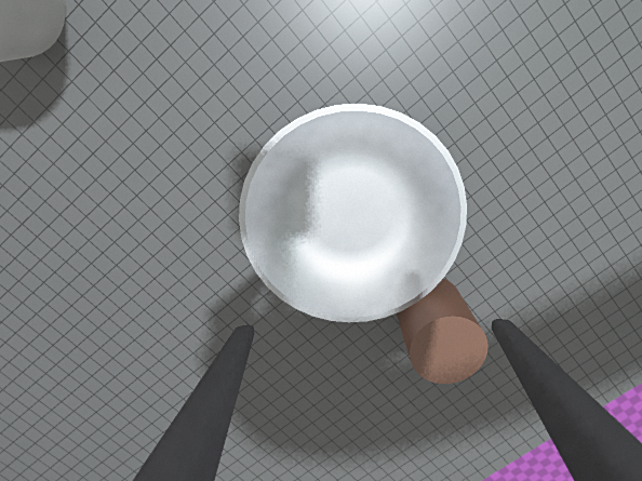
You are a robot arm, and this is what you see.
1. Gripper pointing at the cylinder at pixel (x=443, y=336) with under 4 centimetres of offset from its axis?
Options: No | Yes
No
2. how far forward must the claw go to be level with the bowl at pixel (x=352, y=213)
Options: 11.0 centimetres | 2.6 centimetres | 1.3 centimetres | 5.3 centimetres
11.0 centimetres
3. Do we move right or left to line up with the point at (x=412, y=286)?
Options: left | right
right
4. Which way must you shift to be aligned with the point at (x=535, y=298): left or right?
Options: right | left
right
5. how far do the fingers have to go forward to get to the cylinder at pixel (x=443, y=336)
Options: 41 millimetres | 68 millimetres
68 millimetres
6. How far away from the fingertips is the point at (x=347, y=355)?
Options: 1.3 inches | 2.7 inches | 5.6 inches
5.6 inches
